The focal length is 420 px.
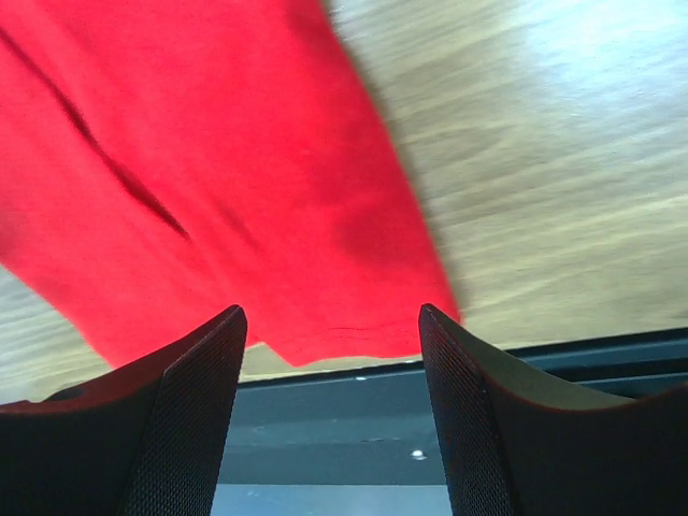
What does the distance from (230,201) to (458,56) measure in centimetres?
11.1

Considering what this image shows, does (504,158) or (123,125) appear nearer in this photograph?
(504,158)

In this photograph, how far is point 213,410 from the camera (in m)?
0.115

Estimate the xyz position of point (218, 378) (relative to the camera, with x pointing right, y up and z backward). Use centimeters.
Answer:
(-3.7, -3.4, -12.0)

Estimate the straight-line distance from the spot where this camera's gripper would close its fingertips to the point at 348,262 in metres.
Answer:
0.053

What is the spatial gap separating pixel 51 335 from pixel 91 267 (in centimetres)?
10.5

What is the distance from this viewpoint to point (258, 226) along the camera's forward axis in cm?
19.5

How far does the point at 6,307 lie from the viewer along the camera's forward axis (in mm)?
289

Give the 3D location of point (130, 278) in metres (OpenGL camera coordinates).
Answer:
(-0.122, -0.011, -0.236)

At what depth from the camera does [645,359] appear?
0.198 metres

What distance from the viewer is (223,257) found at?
211mm

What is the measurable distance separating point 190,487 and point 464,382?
0.069 meters

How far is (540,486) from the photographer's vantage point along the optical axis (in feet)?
0.202

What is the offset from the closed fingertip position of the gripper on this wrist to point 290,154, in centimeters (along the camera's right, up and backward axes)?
(-1.7, 6.2, -2.1)

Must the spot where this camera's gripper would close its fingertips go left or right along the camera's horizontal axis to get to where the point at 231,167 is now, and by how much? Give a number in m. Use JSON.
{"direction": "left", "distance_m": 0.043}

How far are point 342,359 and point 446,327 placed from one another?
13.5 cm

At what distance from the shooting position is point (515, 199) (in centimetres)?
16.4

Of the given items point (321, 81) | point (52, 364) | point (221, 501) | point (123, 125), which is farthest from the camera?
point (221, 501)

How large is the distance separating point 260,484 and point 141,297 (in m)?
0.227

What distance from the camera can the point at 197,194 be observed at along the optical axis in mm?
191

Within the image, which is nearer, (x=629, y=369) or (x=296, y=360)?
(x=629, y=369)

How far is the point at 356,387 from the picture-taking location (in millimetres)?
259

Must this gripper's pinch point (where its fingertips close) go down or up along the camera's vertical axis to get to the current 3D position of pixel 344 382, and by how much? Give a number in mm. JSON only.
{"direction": "down", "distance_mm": 55}

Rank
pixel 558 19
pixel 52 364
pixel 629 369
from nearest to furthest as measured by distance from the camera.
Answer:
pixel 558 19
pixel 629 369
pixel 52 364

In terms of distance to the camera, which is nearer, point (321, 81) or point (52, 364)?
point (321, 81)

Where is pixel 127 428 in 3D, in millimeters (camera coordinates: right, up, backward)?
(-38, -29, -72)

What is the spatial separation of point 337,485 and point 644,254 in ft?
0.943
